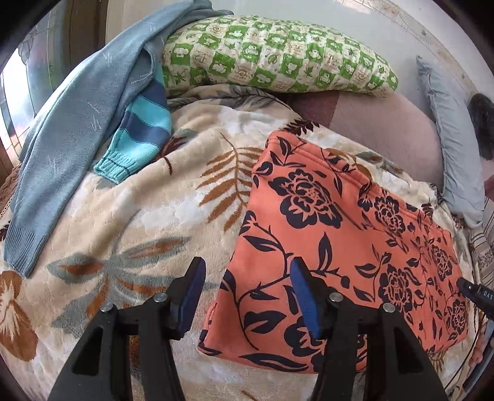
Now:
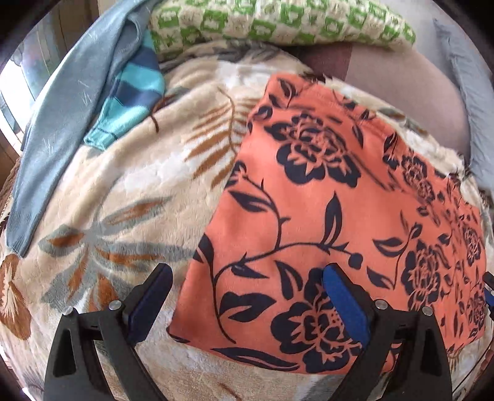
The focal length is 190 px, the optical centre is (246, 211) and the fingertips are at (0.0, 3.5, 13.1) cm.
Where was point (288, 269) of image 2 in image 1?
[293, 291]
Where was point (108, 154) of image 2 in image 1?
[123, 190]
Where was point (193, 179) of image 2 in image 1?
[208, 223]
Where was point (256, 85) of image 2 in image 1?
[254, 133]
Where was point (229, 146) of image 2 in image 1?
[236, 194]
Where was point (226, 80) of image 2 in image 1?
[227, 126]
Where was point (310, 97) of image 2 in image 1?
[302, 154]
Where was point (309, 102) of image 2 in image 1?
[301, 159]
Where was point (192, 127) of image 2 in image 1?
[201, 173]
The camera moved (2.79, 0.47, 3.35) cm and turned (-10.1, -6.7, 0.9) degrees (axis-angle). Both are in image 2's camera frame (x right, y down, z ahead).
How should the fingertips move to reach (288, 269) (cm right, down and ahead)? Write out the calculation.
In image 1: (293, 291)
Lens distortion: too large to triangulate
Depth by eye ≈ 10.0 cm
Right of the camera ≈ 2.3 cm
Down from the camera ≈ 3.2 cm
Offset = (right, down, depth) − fingertips = (2.3, 3.2, 10.0) − (0.0, 3.5, 13.1) = (2.3, -0.3, -3.1) cm
Between the fingers? maybe
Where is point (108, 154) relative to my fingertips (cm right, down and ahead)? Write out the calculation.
In image 1: (123, 190)
Lens distortion: too large to triangulate
Depth by eye ≈ 14.9 cm
Right of the camera ≈ -14.1 cm
Down from the camera ≈ -5.9 cm
Offset = (right, down, depth) − fingertips = (-14.1, -5.9, 14.9) − (0.0, 3.5, 13.1) = (-14.1, -9.4, 1.8) cm
Between the fingers? no
